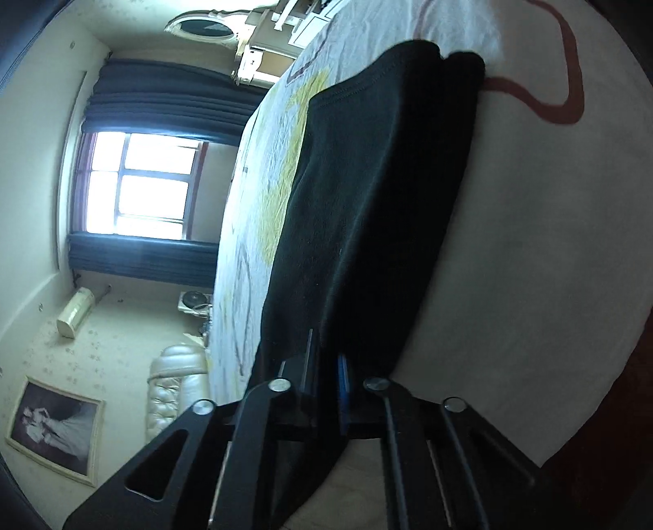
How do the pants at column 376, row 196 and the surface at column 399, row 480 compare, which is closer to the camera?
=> The surface at column 399, row 480.
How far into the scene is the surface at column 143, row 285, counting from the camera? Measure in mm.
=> 2661 millimetres.
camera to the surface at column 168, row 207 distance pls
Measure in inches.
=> 104.9 inches.
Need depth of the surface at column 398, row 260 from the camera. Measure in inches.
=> 4.0 inches.
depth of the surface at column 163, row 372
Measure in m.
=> 1.631 metres.
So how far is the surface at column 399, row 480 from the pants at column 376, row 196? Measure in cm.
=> 9.8 centimetres.
